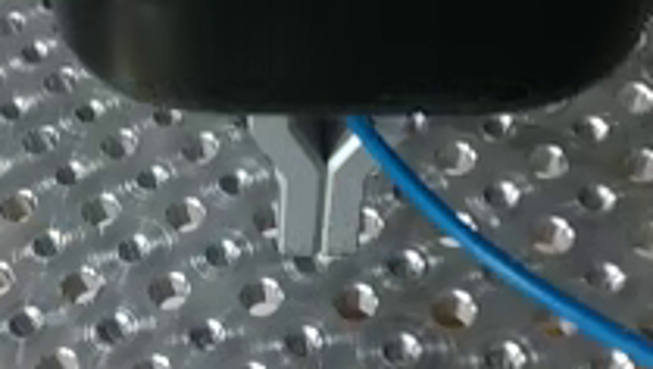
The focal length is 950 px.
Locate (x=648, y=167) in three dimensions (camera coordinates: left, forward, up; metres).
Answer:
(-0.071, 0.218, 0.004)

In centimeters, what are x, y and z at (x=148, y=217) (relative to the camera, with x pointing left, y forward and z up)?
(4.1, 21.5, -0.8)

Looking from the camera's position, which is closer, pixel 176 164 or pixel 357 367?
pixel 357 367

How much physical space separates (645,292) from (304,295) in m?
0.069

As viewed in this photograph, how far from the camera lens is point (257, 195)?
8.57 inches

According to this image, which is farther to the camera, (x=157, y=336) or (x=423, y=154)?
(x=423, y=154)

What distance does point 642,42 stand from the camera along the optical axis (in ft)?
0.788

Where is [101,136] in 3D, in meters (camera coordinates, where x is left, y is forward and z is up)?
(0.055, 0.230, 0.012)

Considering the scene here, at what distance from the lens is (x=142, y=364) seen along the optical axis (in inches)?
7.64

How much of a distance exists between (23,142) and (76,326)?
0.055 meters

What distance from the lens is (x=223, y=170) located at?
8.76 inches

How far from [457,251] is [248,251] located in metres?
0.045

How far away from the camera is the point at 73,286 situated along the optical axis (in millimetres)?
205

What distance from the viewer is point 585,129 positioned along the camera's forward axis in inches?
8.94

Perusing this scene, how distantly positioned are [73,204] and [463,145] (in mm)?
92

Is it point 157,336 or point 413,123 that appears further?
point 413,123

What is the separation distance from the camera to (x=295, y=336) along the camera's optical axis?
19.7 centimetres

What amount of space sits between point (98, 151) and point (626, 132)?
124 millimetres

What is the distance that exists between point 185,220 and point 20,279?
0.039 meters

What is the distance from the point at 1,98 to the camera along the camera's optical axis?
239 mm

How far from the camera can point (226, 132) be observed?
229 mm
